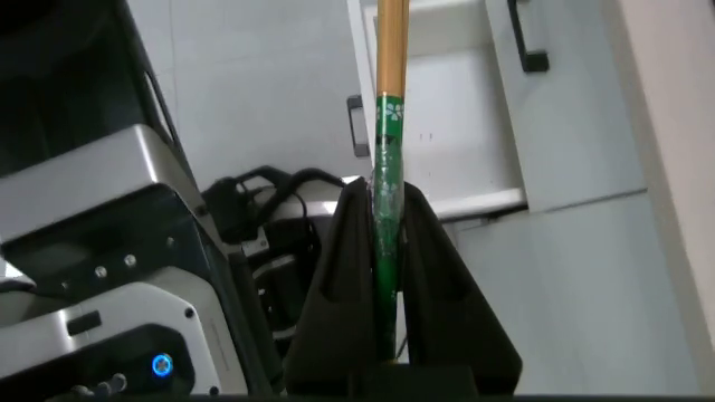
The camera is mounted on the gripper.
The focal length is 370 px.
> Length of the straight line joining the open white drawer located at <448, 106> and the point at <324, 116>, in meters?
0.483 m
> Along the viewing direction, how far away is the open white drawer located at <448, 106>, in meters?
0.641 m
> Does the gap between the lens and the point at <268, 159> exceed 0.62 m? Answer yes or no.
yes
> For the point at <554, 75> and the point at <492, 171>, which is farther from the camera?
the point at <492, 171>
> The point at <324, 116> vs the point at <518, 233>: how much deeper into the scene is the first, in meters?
0.557 m
